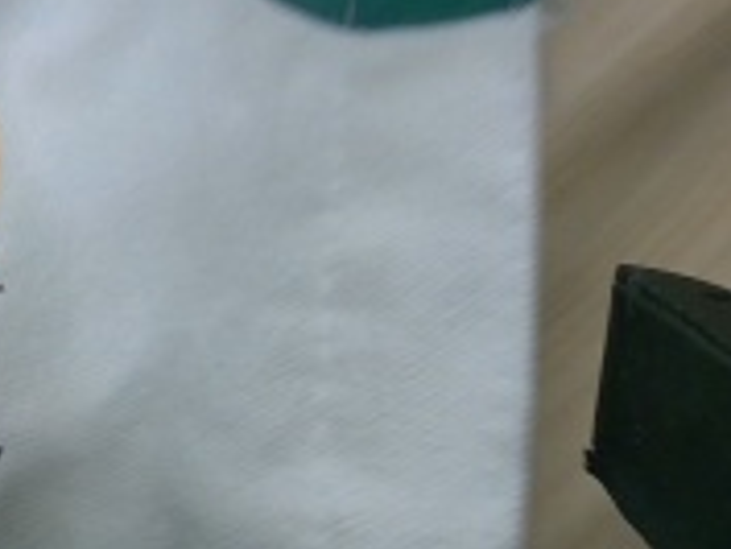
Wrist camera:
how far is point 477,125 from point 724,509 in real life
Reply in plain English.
roughly 9.1 centimetres
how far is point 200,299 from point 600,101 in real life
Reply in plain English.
roughly 8.1 centimetres
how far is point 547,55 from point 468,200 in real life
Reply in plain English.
roughly 3.8 centimetres
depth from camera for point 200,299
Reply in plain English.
14.5 centimetres or so.
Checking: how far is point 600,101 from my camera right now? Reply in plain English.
About 16.9 centimetres from the camera.
